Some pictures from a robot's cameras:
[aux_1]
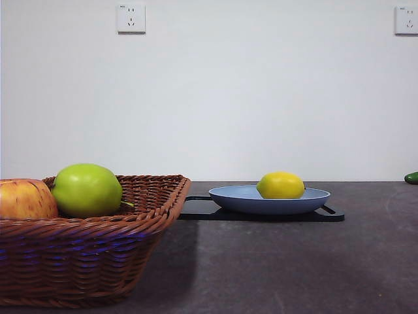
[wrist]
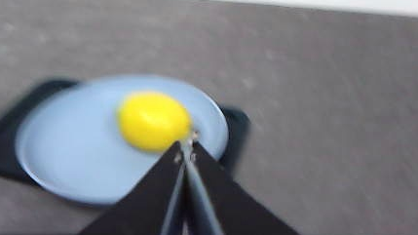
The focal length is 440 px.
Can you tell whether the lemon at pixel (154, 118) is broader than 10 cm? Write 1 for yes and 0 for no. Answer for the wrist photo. 0
